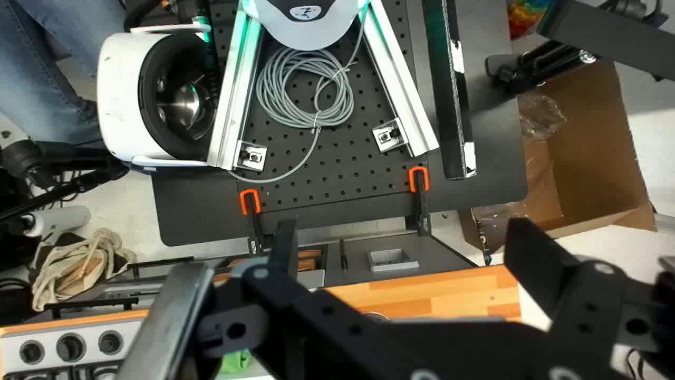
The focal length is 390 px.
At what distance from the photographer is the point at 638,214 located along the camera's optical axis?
100.2cm

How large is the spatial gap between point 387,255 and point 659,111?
3.850 feet

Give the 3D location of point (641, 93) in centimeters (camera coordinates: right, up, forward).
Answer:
(108.9, 35.1, 138.7)

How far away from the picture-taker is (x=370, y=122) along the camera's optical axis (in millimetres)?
652

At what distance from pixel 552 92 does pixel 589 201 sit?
0.382m

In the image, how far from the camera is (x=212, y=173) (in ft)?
2.204

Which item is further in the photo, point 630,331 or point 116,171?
point 116,171

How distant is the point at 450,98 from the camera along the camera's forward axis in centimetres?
62.9

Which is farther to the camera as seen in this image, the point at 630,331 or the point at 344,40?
the point at 344,40

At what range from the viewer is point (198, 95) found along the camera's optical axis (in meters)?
0.605

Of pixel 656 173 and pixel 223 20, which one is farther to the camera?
pixel 656 173

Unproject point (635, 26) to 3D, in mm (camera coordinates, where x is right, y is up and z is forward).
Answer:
(319, 176, 414)

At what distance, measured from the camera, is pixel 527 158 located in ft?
4.408

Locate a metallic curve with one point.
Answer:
(377, 316)

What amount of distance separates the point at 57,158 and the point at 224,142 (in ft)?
0.783

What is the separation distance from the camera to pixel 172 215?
67.7 centimetres

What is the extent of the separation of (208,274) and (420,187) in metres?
0.566

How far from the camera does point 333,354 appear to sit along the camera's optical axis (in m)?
0.081
